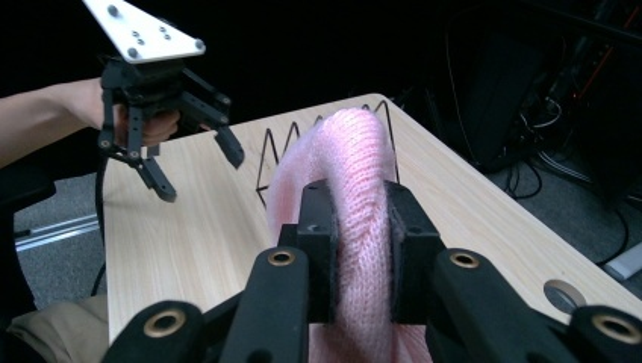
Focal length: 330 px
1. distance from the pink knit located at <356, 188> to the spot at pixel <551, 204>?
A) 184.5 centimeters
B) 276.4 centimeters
A)
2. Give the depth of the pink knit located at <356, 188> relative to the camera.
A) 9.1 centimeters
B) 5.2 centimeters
A)
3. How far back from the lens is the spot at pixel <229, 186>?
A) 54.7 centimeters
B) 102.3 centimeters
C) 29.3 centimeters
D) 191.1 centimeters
A)
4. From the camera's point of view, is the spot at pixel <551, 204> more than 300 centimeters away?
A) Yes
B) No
B)
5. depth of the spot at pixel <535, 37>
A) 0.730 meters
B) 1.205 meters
B)
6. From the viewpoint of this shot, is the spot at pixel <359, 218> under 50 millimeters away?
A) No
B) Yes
A)
